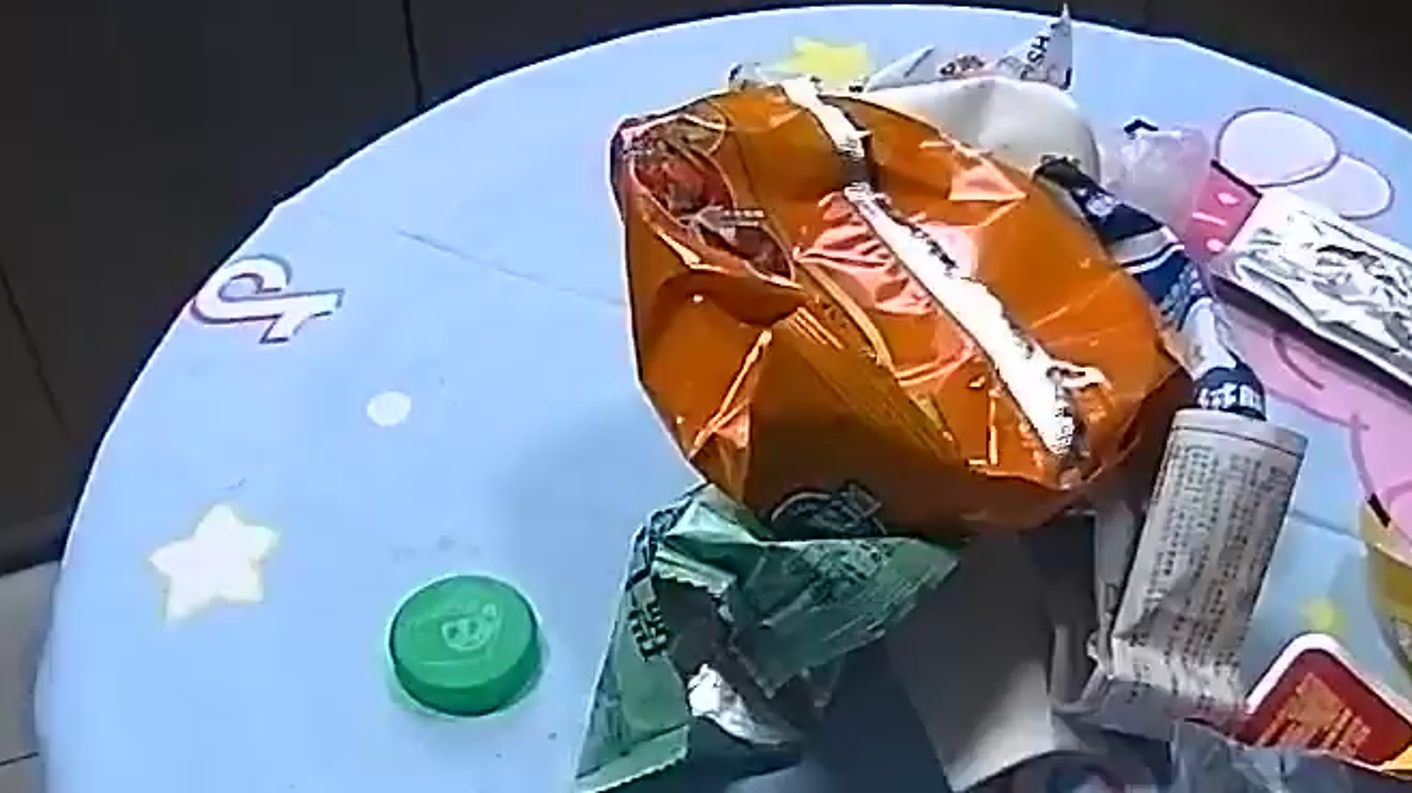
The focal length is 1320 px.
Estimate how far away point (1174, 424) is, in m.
0.291
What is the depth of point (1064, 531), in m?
0.301
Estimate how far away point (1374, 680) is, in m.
0.285
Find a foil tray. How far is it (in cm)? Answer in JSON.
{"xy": [1367, 293], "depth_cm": 40.1}
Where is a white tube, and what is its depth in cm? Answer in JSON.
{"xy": [1196, 572], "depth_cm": 27.6}
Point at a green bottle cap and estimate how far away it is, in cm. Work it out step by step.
Pixel: (465, 637)
Edges: (387, 645), (542, 645)
Size in the image = 542 - 387 = 155 px
Actual size ≈ 3.8 cm
Depth = focal length × actual size / size in the image = 1320 × 3.8 / 155 = 32.4 cm
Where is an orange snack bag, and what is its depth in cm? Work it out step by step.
Pixel: (895, 314)
Edges: (626, 280), (1179, 347)
Size in the image = √((1179 - 626)² + (347 - 280)²) = 557 px
Actual size ≈ 13.0 cm
Depth = focal length × actual size / size in the image = 1320 × 13.0 / 557 = 30.8 cm
